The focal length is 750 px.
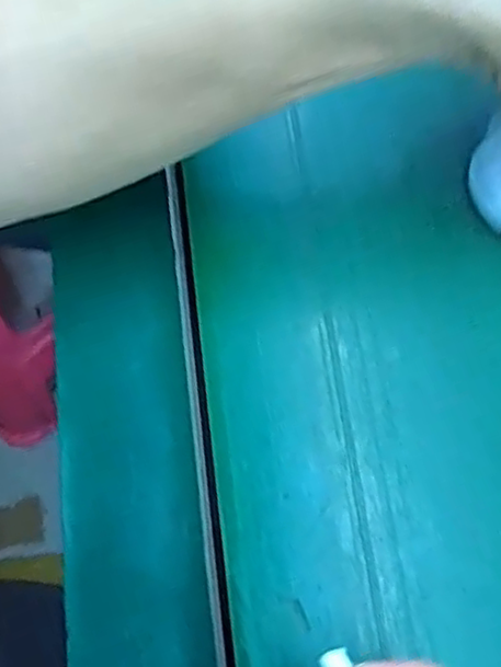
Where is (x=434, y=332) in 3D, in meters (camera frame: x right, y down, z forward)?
(0.075, 0.000, 0.299)

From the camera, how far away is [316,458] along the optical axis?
0.28m

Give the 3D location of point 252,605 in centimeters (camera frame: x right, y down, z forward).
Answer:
(0.1, 9.6, 25.8)

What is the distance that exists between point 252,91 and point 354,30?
37 millimetres

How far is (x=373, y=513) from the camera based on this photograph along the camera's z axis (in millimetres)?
267

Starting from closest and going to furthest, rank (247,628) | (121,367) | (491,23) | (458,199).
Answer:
(491,23)
(247,628)
(121,367)
(458,199)

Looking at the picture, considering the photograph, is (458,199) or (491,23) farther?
(458,199)

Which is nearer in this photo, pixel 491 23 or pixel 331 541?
pixel 491 23

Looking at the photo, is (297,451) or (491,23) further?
(297,451)

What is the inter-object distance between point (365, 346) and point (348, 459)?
0.05 metres

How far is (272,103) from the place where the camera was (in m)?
0.26

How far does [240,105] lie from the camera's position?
0.25m

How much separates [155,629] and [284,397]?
0.10 meters

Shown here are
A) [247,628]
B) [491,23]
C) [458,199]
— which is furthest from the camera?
[458,199]

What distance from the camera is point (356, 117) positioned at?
1.082 ft

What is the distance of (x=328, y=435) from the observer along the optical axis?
0.916 ft

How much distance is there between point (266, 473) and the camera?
27.4 centimetres

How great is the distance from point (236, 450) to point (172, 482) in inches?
1.04

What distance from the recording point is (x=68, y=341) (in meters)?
0.29

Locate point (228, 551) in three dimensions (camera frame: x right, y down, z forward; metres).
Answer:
(-0.008, 0.079, 0.265)

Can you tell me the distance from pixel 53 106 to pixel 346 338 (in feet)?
0.44

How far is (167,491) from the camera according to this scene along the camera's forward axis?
269mm

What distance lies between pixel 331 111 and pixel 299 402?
130 millimetres
